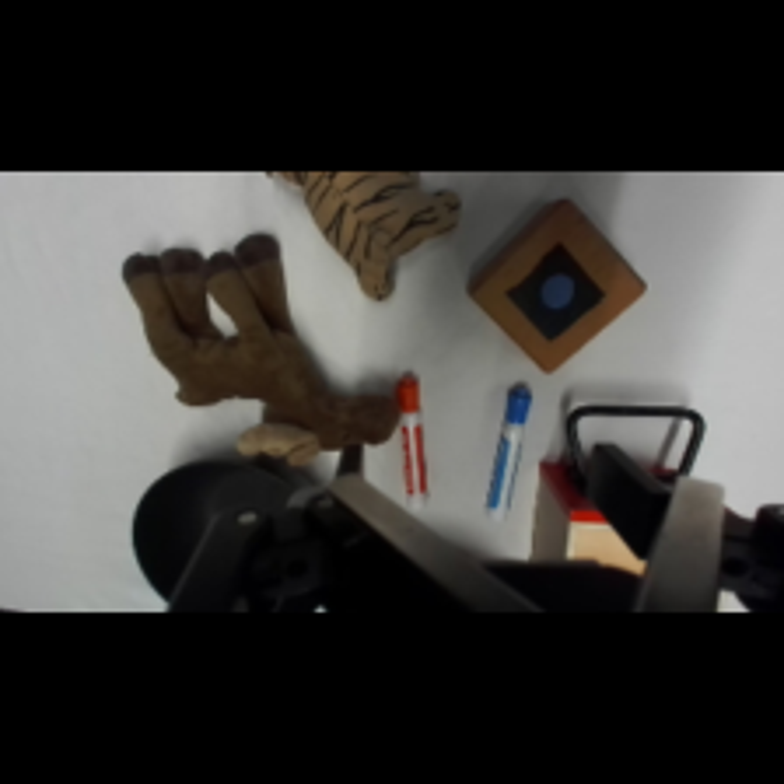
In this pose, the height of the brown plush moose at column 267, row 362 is 6.0 centimetres.
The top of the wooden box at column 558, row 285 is 3.9 centimetres above the tabletop.
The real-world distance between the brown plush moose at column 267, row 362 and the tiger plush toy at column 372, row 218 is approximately 13.1 centimetres.
